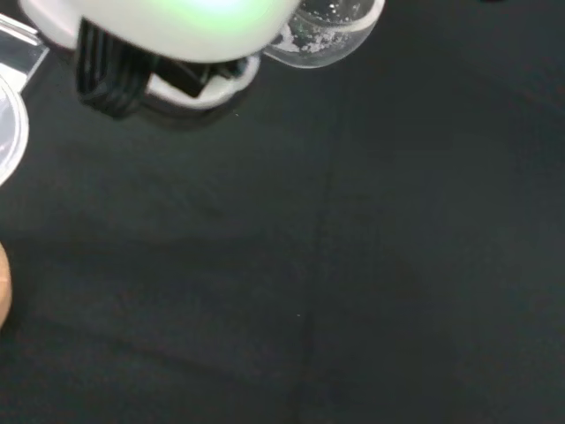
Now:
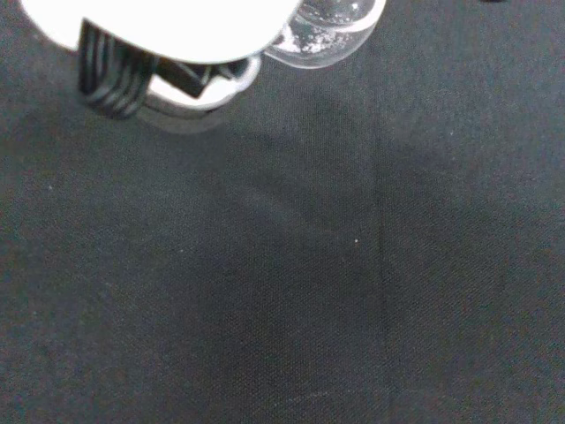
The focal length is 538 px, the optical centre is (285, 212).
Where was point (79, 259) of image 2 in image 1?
[193, 295]
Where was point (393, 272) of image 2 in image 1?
[318, 328]
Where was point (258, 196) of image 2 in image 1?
[266, 284]
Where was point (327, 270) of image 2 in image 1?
[290, 321]
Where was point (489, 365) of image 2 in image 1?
[352, 376]
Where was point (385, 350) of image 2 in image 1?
[308, 359]
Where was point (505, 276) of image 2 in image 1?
[367, 341]
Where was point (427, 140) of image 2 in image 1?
[344, 274]
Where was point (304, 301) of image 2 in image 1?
[278, 332]
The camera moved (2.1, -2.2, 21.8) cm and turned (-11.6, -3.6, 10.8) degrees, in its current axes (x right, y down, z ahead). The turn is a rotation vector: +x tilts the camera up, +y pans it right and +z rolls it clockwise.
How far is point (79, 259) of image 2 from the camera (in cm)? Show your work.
In image 1: (193, 295)
Lens distortion: small
With the camera's turn undone = (193, 295) rotated by (11.6, 3.6, -10.8) degrees = (235, 198)
Shift in x = 235 − 79 = 156 px
Pixels from centre = 235 − 285 = -50 px
Depth = (focal length × move right − pixels from centre × move ahead) ÷ shift = (538 × 2.1 − (-50) × 21.8) ÷ 156 = (1129.8 − (-1090)) ÷ 156 = 2219.8 ÷ 156 = 14.2 cm
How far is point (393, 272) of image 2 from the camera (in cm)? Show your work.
In image 1: (318, 328)
Lens distortion: small
With the camera's turn undone = (318, 328) rotated by (11.6, 3.6, -10.8) degrees = (362, 207)
Shift in y = 207 − 272 = -65 px
Pixels from centre = 207 − 212 = -5 px
Depth = (focal length × move down − pixels from centre × move ahead) ÷ shift = (538 × (-2.2) − (-5) × 21.8) ÷ (-65) = (-1183.6 − (-109)) ÷ (-65) = -1074.6 ÷ (-65) = 16.5 cm
